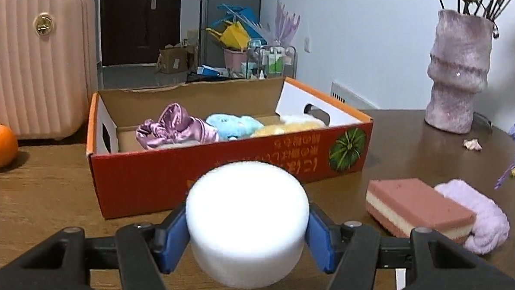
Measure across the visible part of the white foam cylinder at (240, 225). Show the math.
Real size ≈ 4.9 cm
Edges: (188, 228), (308, 222)
Apparent size = sqrt((308 - 188)^2 + (228 - 222)^2) = 120 px
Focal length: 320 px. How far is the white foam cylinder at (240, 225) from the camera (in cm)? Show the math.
Distance = focal length * real size / apparent size = 320 * 4.9 / 120 = 13.1 cm
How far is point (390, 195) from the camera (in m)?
0.28
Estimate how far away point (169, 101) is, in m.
0.50
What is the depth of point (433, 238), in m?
0.09
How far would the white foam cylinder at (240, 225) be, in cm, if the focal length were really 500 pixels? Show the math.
Distance = focal length * real size / apparent size = 500 * 4.9 / 120 = 20.4 cm
